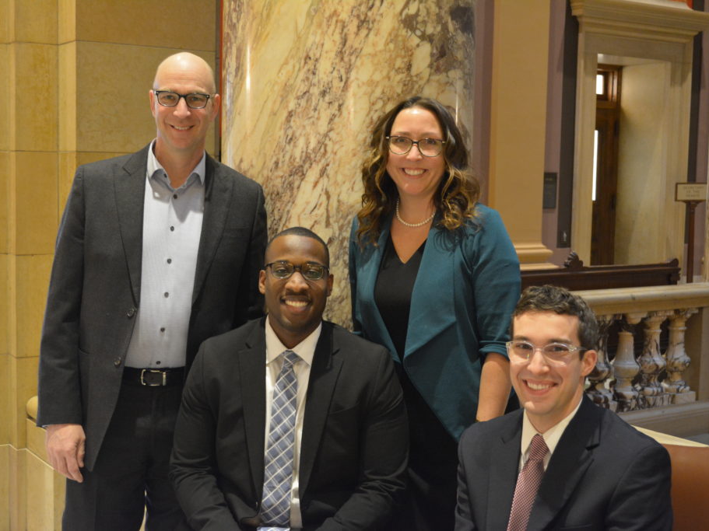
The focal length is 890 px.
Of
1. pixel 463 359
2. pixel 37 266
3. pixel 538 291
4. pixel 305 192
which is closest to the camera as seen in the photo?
pixel 538 291

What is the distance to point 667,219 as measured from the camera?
37.9 feet

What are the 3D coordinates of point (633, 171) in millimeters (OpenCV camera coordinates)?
(3680, -1244, 11856)

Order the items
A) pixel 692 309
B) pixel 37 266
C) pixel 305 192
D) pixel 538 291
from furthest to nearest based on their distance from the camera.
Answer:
pixel 692 309
pixel 37 266
pixel 305 192
pixel 538 291

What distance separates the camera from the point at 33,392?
14.5 feet

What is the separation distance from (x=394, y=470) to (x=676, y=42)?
10508 mm

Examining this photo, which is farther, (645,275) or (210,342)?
(645,275)

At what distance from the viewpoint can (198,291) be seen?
2.60 metres

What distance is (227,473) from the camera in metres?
2.38

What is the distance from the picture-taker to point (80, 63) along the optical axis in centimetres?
419

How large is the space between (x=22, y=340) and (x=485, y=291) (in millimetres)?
2859

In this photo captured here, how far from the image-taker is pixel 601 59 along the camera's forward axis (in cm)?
1118

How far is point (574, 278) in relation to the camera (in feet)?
21.4

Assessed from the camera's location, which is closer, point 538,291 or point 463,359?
point 538,291

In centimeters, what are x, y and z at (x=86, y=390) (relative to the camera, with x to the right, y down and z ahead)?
(-80, 37, 265)

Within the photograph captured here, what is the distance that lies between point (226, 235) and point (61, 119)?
2.05m

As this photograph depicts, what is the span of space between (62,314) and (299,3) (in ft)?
3.95

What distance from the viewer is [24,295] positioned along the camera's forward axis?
14.3ft

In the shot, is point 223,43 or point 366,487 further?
point 223,43

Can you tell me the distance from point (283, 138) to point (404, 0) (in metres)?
0.57

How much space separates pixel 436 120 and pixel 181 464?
116 cm

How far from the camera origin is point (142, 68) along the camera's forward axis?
4350 mm

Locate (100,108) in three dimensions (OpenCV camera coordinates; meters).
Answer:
(-1.22, -0.75, 4.26)
